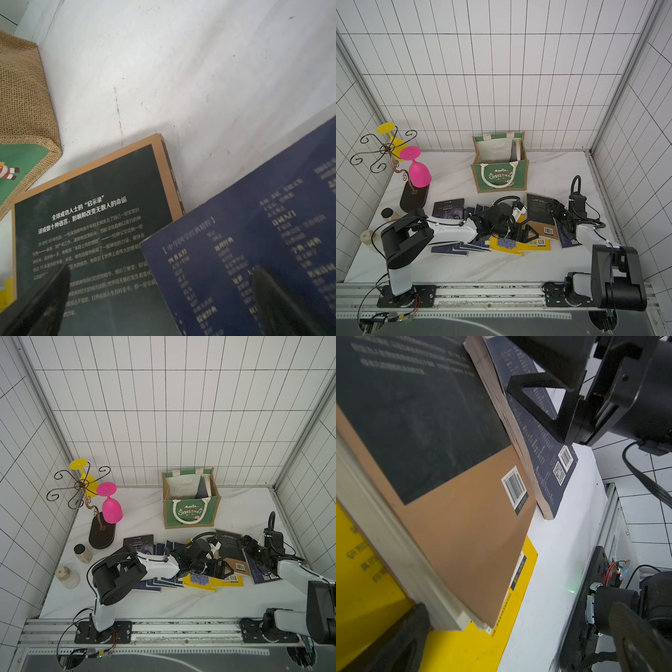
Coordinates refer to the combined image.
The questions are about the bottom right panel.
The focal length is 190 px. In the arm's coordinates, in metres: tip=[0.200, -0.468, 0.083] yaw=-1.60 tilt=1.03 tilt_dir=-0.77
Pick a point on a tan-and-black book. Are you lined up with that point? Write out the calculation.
Tan-and-black book: at (440, 453)
Going straight down, the gripper lands at: (489, 604)
Gap right in the image ≈ -0.033 m
Gap up in the image ≈ 0.077 m
Image right, in the arm's axes = (cos(yaw), sin(yaw)) = (cos(-1.60), sin(-1.60)) = (-0.029, -1.000)
Image up, in the arm's axes = (-sin(yaw), cos(yaw)) = (1.000, -0.029)
Move = gap right × image right + gap up × image up = -0.033 × (-0.029, -1.000) + 0.077 × (1.000, -0.029) = (0.078, 0.031) m
Target = tip + move = (0.200, -0.468) + (0.078, 0.031) = (0.278, -0.437) m
Length of the move = √(0.078² + 0.031²) = 0.084 m
Lined up (within 0.02 m)? 0.084 ≥ 0.02, so no
